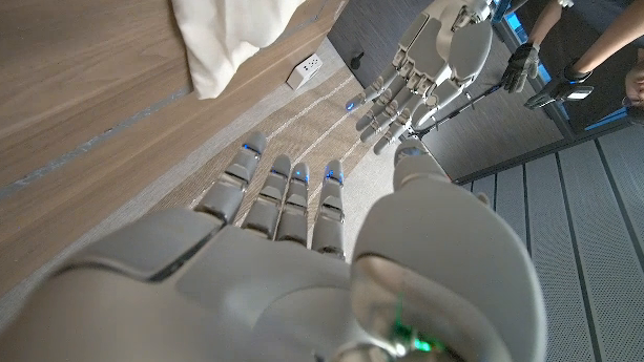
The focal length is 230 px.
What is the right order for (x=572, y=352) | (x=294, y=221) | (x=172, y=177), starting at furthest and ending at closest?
(x=572, y=352) > (x=172, y=177) > (x=294, y=221)

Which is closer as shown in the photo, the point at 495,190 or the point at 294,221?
the point at 294,221

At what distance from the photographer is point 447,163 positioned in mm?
2130

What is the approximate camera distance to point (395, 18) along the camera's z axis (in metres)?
1.728

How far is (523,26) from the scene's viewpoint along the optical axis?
55.28 inches

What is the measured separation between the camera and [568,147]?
1.623m

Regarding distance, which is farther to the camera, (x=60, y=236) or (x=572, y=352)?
(x=572, y=352)

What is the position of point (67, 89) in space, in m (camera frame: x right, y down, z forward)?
(-0.225, -0.075, 0.209)

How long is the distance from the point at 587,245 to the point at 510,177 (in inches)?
27.20

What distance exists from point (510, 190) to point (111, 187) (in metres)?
2.211

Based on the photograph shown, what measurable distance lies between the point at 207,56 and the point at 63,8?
0.488ft

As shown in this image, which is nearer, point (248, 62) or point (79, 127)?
point (79, 127)

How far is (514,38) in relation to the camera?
4.780 ft

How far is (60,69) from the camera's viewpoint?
19.3 centimetres

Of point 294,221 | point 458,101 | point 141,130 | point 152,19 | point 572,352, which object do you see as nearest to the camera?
point 294,221

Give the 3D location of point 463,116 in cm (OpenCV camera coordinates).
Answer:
(112.0, -46.5, 185.0)

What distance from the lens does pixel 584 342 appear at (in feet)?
3.275

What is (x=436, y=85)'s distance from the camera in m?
0.289

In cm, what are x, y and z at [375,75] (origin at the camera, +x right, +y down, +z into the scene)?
(46.1, -83.9, 202.2)

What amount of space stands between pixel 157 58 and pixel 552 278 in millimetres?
1798

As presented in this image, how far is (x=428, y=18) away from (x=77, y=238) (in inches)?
26.38

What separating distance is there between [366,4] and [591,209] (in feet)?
6.096

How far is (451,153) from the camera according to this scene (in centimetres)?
206.2
